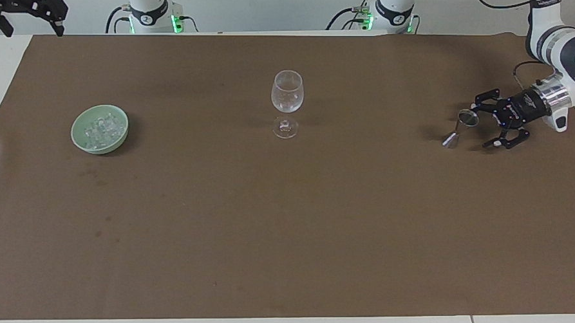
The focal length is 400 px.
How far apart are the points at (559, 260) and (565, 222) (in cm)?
9.7
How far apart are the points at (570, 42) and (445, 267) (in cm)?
56.8
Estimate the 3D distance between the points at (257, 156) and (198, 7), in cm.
117.3
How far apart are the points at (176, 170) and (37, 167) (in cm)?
33.9
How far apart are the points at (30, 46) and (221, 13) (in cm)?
93.8
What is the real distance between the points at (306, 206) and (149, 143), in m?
0.428
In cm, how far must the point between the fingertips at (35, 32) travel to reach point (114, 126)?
33.3
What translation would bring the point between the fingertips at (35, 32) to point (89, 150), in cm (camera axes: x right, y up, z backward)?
-1.0, -24.1, -23.3
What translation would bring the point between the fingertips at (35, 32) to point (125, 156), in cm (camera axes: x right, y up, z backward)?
6.8, -25.7, -26.2
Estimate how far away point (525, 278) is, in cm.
83.5
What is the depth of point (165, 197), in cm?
92.6
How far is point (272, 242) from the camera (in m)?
0.868
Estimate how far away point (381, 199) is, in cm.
93.5
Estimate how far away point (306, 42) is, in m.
1.238
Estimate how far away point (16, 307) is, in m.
0.786
